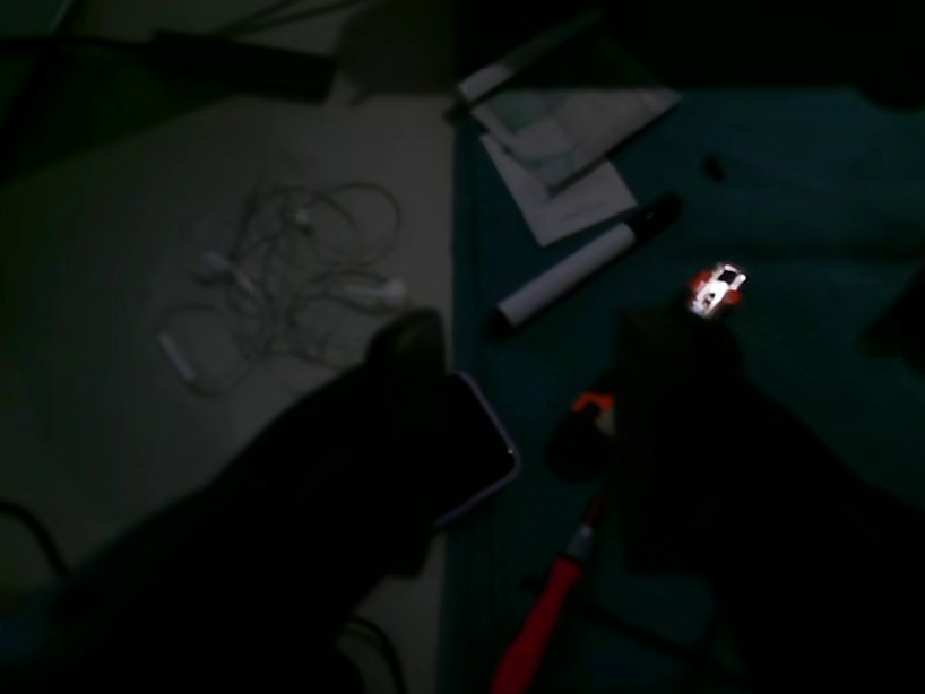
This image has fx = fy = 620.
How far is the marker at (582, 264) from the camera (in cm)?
39.5
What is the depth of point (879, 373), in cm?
36.8
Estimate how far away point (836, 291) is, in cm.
38.1
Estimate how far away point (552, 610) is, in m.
0.315
